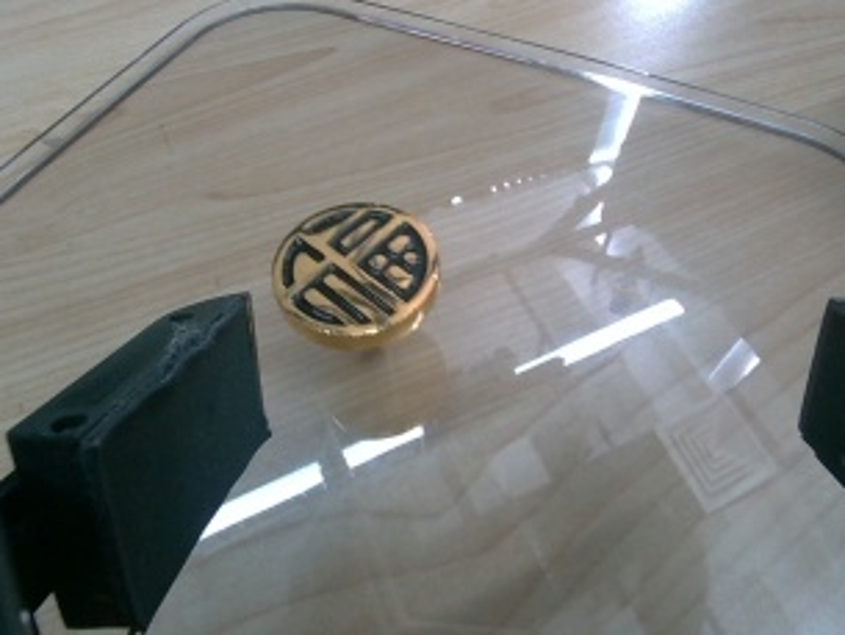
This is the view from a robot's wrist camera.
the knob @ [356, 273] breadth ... 33 millimetres.
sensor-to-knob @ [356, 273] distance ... 119 millimetres.
